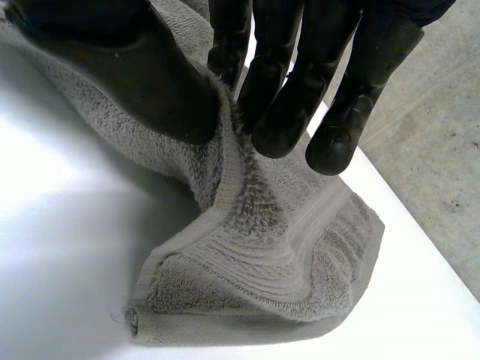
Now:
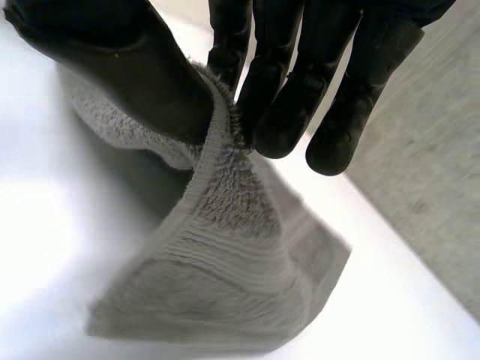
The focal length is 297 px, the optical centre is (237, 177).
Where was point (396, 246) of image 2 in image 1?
[424, 245]
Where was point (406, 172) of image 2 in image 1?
[443, 167]
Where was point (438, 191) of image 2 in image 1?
[479, 191]
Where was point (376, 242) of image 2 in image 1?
[405, 237]
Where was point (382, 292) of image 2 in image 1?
[412, 290]
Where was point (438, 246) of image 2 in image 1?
[471, 250]
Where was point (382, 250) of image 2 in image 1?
[411, 247]
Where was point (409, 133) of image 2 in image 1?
[453, 126]
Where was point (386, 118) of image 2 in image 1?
[429, 107]
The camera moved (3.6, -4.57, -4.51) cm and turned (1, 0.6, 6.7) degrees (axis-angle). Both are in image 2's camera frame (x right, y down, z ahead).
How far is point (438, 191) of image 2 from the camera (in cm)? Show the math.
Same point in image 1: (479, 191)
Lens distortion: small
Without the rotation = (479, 191) rotated by (-1, -0.6, -6.7) degrees = (474, 168)
Disparity in x = 474 - 438 = 36 px
Pixels from centre = 474 - 237 = 237 px
Depth = (focal length * move right - pixels from centre * move ahead) / disparity = (297 * 3.6 - 237 * (-4.51)) / 36 = (1069.2 - (-1068.87)) / 36 = 2138.07 / 36 = 59.4 cm
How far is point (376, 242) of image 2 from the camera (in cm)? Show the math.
Same point in image 1: (405, 237)
Lens distortion: small
Without the rotation = (405, 237) rotated by (-1, -0.6, -6.7) degrees = (408, 222)
Disparity in x = 408 - 376 = 32 px
Pixels from centre = 408 - 237 = 171 px
Depth = (focal length * move right - pixels from centre * move ahead) / disparity = (297 * 3.6 - 171 * (-4.51)) / 32 = (1069.2 - (-771.21)) / 32 = 1840.41 / 32 = 57.5 cm
